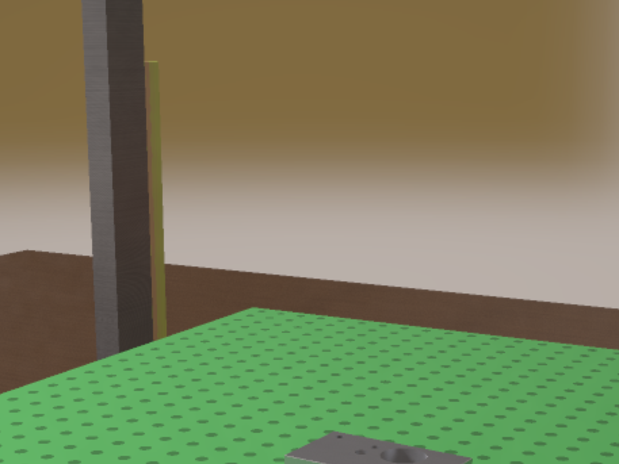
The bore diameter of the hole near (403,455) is 4 cm.
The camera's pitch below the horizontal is 8°.
